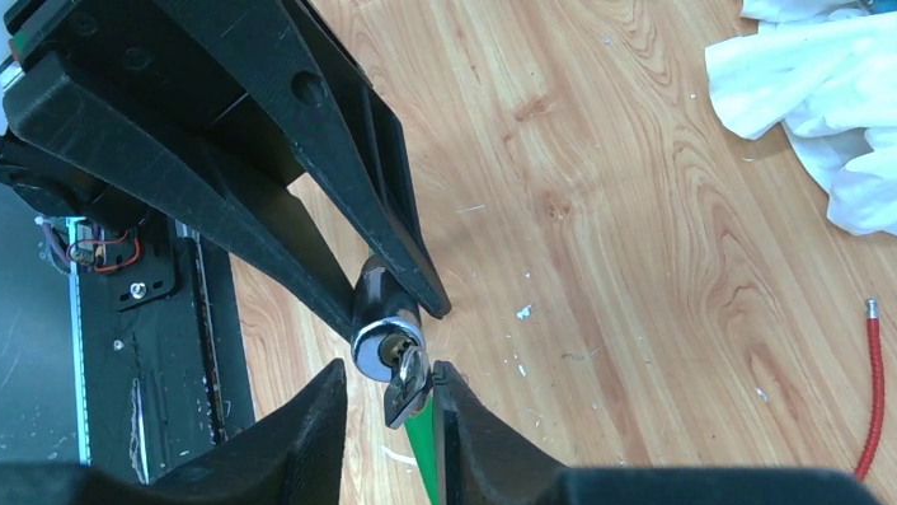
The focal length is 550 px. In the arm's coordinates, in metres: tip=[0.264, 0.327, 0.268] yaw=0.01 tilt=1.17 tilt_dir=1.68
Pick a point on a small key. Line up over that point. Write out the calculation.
Small key: pixel (409, 387)
Where the gripper would land: (394, 375)
Offset right in the picture ≈ 0.006 m
Offset up in the picture ≈ -0.005 m
Picture right, in the arm's axes = (cos(yaw), sin(yaw)) = (cos(0.01), sin(0.01)) = (1.000, 0.010)
Picture up, in the arm's axes = (-sin(yaw), cos(yaw)) = (-0.010, 1.000)
Move = offset right × picture right + offset up × picture up = 0.006 × (1.000, 0.010) + (-0.005) × (-0.010, 1.000) = (0.006, -0.005) m
Goal = tip + move = (0.264, 0.327) + (0.006, -0.005) = (0.270, 0.322) m
Distance to move = √(0.006² + (-0.005)²) = 0.008 m
Lined up before the move (within 0.02 m)? 0.008 < 0.02, so yes
